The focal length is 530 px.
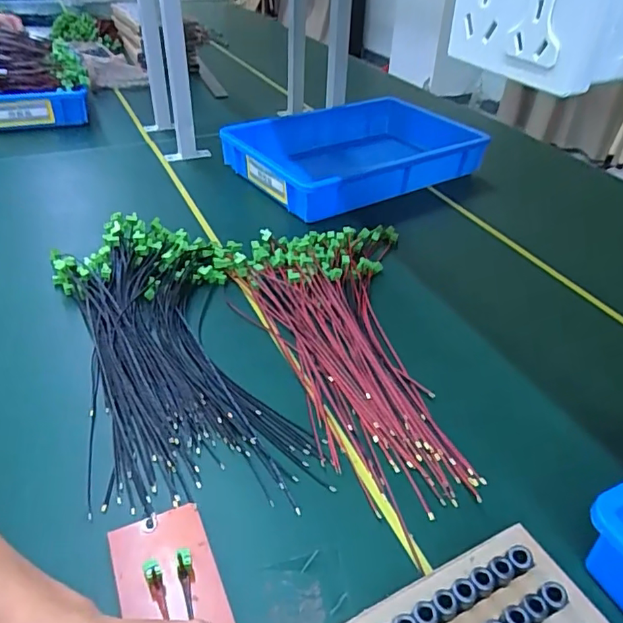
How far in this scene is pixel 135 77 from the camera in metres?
1.253

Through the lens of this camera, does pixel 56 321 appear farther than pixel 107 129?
No

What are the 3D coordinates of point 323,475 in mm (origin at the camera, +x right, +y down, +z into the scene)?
(11, 150, 487)

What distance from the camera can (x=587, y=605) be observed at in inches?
14.97

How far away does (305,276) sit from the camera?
2.301 ft

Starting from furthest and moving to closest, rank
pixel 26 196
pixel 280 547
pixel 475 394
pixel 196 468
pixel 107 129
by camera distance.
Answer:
1. pixel 107 129
2. pixel 26 196
3. pixel 475 394
4. pixel 196 468
5. pixel 280 547

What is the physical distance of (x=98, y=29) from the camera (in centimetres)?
142.5

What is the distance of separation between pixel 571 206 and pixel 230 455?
2.591 ft

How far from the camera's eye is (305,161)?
106.4cm

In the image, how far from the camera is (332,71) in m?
1.936

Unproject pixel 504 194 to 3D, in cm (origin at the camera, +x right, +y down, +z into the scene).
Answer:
(36.2, -21.9, 99.3)

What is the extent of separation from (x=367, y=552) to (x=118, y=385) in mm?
293

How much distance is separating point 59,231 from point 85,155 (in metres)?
0.187

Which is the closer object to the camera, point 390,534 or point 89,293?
point 390,534

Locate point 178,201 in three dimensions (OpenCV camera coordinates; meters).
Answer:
(-0.214, -0.177, 0.850)

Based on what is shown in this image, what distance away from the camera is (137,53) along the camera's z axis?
52.86 inches

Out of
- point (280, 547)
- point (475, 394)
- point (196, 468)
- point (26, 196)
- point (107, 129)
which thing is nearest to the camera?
point (280, 547)

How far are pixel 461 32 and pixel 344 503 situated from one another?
1.213 ft

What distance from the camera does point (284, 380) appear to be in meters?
0.575

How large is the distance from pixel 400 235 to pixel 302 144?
1.199 feet

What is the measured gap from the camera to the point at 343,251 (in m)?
0.751

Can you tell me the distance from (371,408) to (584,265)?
2.013 ft

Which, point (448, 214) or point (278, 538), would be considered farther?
point (448, 214)
